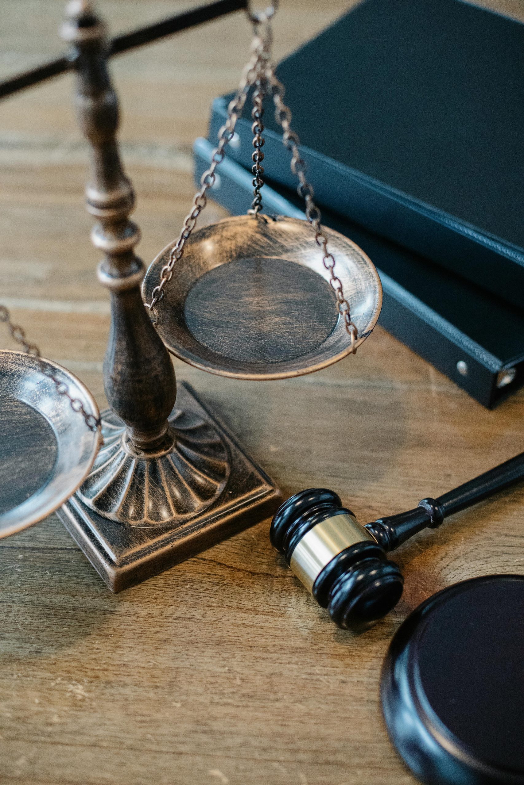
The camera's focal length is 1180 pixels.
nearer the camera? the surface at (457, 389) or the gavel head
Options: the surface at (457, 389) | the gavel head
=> the gavel head
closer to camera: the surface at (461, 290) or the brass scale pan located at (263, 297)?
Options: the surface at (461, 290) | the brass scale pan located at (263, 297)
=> the brass scale pan located at (263, 297)
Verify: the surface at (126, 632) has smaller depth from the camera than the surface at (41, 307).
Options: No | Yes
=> Yes
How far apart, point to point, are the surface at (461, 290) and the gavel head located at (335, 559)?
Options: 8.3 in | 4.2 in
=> 8.3 in
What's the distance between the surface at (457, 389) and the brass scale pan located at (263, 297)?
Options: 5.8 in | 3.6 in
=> 5.8 in
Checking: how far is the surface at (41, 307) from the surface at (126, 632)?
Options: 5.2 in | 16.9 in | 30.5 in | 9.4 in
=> 9.4 in
